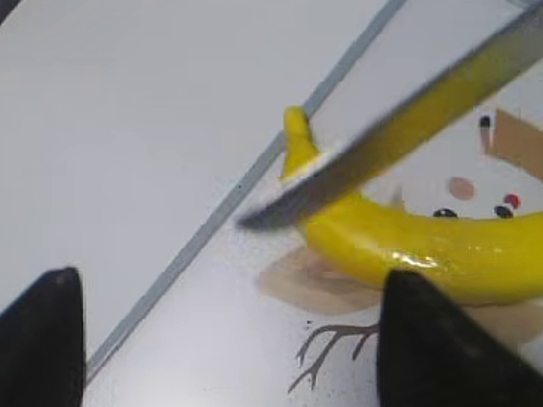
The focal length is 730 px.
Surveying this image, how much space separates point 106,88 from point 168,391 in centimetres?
16.7

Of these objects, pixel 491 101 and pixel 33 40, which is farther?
pixel 33 40

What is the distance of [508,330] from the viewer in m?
0.341

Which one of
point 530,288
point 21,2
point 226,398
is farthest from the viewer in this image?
point 21,2

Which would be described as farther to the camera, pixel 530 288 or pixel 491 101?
pixel 491 101

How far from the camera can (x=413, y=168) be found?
0.365 metres

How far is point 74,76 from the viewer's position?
408 millimetres

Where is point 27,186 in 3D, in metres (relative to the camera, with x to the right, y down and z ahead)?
(-0.134, -0.009, 0.392)

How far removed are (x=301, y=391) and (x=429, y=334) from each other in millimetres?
254

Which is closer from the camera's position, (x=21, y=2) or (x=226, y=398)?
(x=226, y=398)

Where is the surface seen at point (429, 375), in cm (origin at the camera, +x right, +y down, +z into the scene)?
(2.0, 2.2, 9.8)

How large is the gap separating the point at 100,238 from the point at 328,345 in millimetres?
128

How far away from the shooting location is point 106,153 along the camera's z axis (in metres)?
0.392

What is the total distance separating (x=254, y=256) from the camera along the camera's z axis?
0.362 m

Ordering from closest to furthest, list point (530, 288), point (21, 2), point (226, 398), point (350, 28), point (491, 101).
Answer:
1. point (530, 288)
2. point (226, 398)
3. point (491, 101)
4. point (350, 28)
5. point (21, 2)

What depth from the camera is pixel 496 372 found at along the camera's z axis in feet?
0.297

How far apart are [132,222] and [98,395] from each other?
0.086 metres

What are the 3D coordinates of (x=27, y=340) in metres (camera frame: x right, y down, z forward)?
(-0.031, 0.017, 0.093)

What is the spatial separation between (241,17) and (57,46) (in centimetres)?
11.0

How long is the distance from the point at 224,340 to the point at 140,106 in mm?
136

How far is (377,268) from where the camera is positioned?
1.070ft

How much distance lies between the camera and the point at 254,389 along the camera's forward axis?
34.5 cm

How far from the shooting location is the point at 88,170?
1.283 ft
